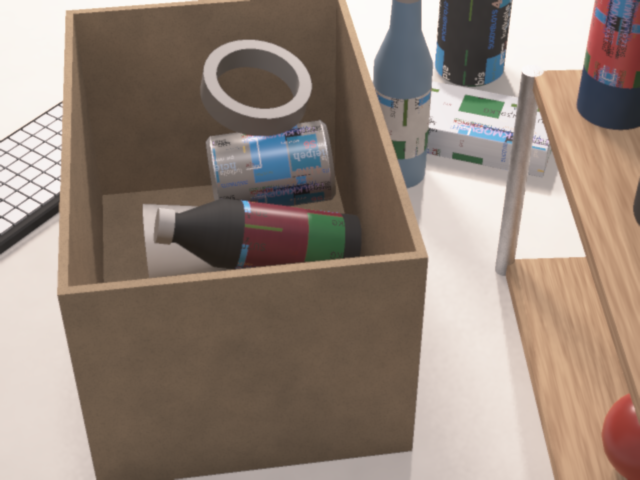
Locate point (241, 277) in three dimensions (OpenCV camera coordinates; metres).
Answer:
(-0.055, 0.026, 0.813)

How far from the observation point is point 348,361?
88.7 centimetres

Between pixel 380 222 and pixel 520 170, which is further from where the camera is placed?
pixel 520 170

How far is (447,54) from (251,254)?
0.481 metres

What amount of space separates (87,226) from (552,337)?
42.5 cm

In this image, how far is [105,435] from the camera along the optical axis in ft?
2.961

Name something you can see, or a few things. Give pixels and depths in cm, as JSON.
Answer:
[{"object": "can", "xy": [273, 166], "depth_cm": 103.5}]

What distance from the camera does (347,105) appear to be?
110.1cm

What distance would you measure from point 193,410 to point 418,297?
0.647ft

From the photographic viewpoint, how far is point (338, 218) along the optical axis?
1.008 metres

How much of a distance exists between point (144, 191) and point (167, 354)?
40.1 centimetres

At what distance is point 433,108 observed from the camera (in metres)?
1.278

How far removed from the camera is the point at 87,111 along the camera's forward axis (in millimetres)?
1128

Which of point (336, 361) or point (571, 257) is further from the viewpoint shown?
point (571, 257)

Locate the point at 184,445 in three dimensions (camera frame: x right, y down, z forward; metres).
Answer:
(-0.108, 0.163, 0.925)

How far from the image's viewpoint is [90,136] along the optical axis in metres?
1.135

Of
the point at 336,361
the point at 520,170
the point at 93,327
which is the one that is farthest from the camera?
the point at 520,170

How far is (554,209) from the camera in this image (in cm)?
120.6
